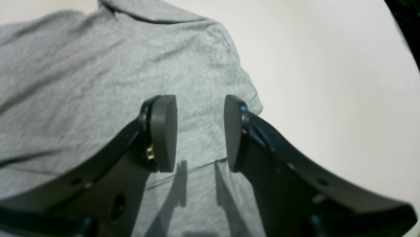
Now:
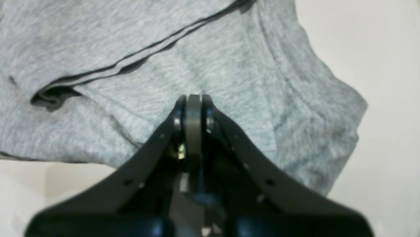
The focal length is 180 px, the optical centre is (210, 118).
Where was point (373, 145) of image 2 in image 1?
out of view
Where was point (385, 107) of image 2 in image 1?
out of view
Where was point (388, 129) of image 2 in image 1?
out of view
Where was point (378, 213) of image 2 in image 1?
out of view
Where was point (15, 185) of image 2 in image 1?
out of view
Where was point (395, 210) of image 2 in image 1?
out of view
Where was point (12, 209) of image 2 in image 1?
out of view
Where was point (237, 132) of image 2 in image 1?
on the gripper
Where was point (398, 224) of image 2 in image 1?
out of view
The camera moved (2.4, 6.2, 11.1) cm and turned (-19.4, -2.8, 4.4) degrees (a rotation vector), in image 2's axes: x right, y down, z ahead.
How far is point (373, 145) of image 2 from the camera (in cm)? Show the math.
Same point in image 1: out of view, so can't triangulate
Estimated depth ≈ 10.4 cm
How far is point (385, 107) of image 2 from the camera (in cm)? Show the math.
Same point in image 1: out of view, so can't triangulate
Estimated depth ≈ 10.5 cm
